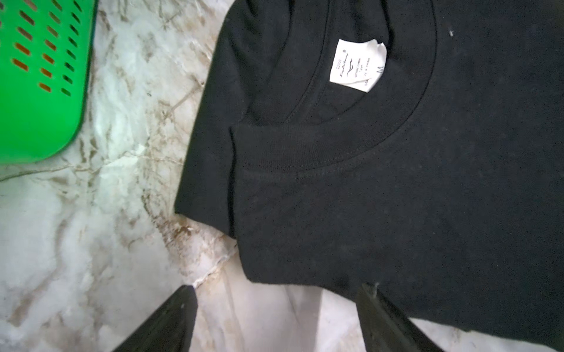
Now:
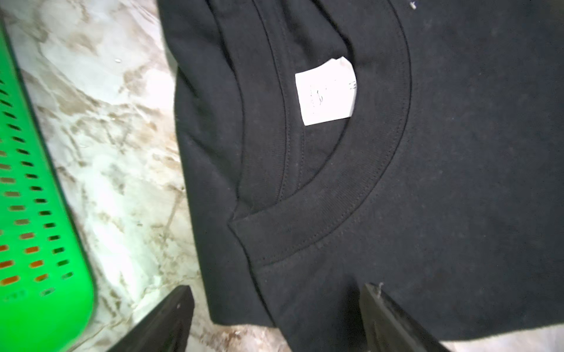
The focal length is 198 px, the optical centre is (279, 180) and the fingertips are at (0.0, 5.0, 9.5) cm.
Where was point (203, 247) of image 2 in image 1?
[196, 139]
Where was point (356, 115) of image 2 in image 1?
[373, 91]
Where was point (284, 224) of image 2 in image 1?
[279, 145]
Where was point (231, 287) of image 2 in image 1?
[205, 183]
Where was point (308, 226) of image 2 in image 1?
[298, 156]
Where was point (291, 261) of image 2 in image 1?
[271, 177]
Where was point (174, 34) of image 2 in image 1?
out of view
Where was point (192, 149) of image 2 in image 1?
[227, 53]
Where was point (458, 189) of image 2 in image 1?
[429, 186]
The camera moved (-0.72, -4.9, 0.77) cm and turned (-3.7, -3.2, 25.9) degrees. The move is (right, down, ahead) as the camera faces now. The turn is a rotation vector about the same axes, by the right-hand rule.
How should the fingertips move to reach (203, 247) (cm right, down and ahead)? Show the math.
In image 1: (196, 139)
Lens distortion: small
With the camera's turn undone = (196, 139) rotated by (3.7, 3.2, -25.9) degrees = (196, 165)
Shift in y = 165 - 247 = -82 px
Pixels from centre = 165 - 180 = -15 px
Depth = (focal length * move down - pixels from centre * move ahead) / shift = (198 * (-4.9) - (-15) * 0.77) / (-82) = (-970.2 - (-11.55)) / (-82) = -958.65 / (-82) = 11.7 cm
Right of the camera ~ -4.5 cm
Down from the camera ~ 3.7 cm
Offset = (right, down, depth) - fingertips = (-4.5, 3.7, 11.7) - (0.0, 5.0, 9.5) = (-4.5, -1.3, 2.2) cm
Is that point where the fingertips would close? no
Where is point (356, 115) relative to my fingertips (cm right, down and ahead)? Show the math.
In image 1: (373, 91)
Lens distortion: small
With the camera's turn undone = (373, 91) rotated by (3.7, 3.2, -25.9) degrees = (336, 36)
Shift in y = 36 - 115 = -79 px
Pixels from centre = 36 - 180 = -144 px
Depth = (focal length * move down - pixels from centre * move ahead) / shift = (198 * (-4.9) - (-144) * 0.77) / (-79) = (-970.2 - (-110.88)) / (-79) = -859.32 / (-79) = 10.9 cm
Right of the camera ~ 4.2 cm
Down from the camera ~ -3.4 cm
Offset = (right, down, depth) - fingertips = (4.2, -3.4, 10.9) - (0.0, 5.0, 9.5) = (4.2, -8.4, 1.4) cm
Is that point where the fingertips would close? no
